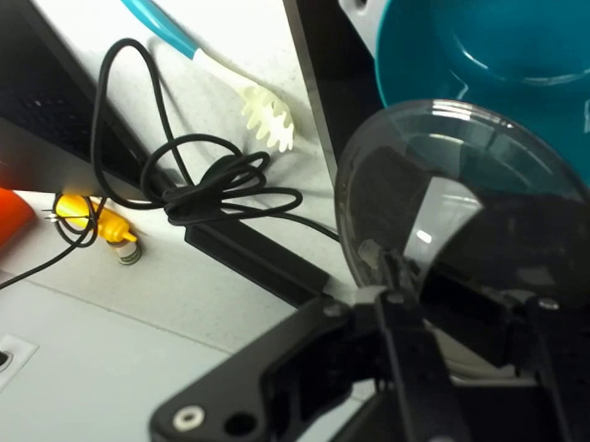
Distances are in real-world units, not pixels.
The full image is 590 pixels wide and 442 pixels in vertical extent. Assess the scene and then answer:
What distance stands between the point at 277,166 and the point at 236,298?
246mm

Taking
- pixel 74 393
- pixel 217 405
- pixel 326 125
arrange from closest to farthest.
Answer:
pixel 217 405, pixel 326 125, pixel 74 393

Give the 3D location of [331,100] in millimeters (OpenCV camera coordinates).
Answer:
(26, -85, 317)

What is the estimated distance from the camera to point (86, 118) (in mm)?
466

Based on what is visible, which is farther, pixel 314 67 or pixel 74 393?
pixel 74 393

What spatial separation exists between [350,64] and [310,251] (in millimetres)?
242

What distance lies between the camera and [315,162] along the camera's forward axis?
38.0 cm

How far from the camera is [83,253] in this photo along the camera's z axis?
2.453 feet

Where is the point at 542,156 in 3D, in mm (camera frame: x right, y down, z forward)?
(80, -21, 141)

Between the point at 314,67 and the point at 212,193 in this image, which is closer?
the point at 314,67

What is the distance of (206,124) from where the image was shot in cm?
41.3

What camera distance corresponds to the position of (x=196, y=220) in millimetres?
419

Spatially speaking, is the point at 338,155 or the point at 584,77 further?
the point at 338,155

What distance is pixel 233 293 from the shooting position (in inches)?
23.51

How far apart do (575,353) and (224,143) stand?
33.2cm

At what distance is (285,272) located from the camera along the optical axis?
49.5cm

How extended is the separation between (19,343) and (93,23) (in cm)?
51.3

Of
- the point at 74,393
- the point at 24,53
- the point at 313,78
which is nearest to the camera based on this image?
the point at 313,78

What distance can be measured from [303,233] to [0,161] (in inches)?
14.42

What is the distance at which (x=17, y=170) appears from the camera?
1.877 feet

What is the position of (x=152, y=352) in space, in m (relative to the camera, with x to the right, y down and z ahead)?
(-0.182, 0.170, 0.595)

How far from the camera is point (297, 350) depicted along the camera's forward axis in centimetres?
10.3
